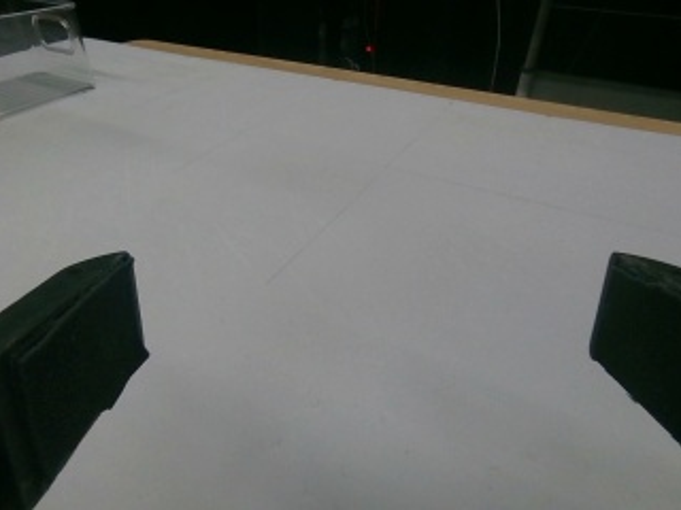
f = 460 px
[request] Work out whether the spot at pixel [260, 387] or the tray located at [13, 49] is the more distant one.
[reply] The tray located at [13, 49]
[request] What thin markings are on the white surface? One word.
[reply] Lines
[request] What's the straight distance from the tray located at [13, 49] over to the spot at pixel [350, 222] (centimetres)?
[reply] 32.3 cm
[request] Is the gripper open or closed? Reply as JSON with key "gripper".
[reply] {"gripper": "open"}
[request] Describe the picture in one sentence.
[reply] Two dark gripper fingers are spread apart over a mostly empty white tabletop, with a clear plastic container at the upper left and a dark background beyond the table's wood-coloured edge.
